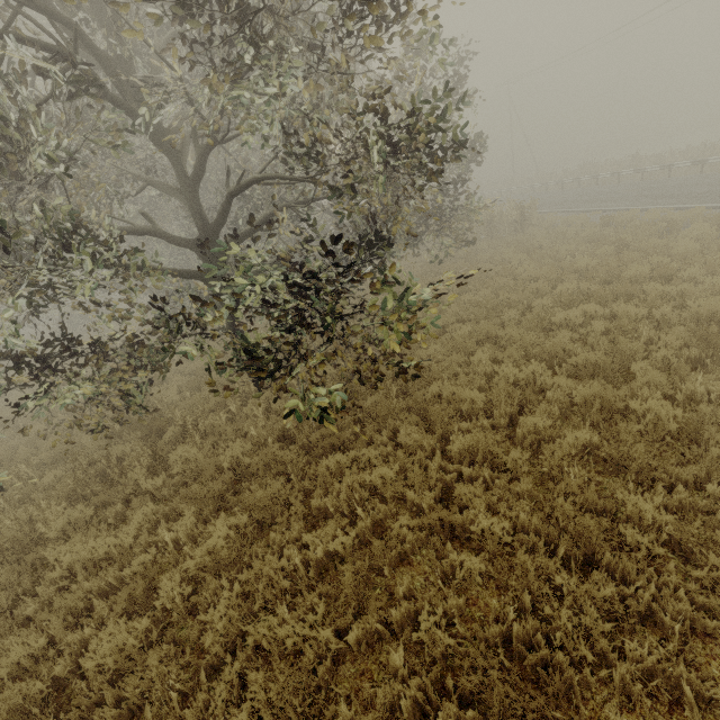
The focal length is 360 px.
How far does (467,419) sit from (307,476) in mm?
3083

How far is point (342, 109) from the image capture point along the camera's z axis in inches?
189

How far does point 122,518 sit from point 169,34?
1034cm

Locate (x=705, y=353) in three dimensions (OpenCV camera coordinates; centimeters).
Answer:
(611, -11, 636)

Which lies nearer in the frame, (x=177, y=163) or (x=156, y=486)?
(x=156, y=486)

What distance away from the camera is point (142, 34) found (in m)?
3.90

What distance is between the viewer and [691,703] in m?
2.69

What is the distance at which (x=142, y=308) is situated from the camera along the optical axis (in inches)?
245

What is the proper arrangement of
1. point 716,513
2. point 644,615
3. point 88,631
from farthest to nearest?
point 88,631
point 716,513
point 644,615

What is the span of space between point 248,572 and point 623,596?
4.25 metres

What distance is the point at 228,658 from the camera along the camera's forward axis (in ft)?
12.1

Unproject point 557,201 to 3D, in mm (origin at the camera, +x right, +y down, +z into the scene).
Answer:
(14062, -11258, 25641)

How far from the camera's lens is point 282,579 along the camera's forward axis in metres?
4.14

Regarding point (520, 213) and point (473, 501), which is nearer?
point (473, 501)

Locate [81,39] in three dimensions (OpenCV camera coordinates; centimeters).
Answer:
(-465, -534, 601)

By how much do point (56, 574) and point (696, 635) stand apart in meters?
7.68

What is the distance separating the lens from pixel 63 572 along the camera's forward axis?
527cm

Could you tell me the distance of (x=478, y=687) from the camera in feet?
10.6

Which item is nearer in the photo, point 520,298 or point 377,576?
point 377,576

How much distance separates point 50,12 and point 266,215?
437cm

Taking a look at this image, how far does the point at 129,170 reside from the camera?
329 inches

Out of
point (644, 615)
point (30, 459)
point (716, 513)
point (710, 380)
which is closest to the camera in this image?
point (644, 615)

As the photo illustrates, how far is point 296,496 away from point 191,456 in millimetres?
2577
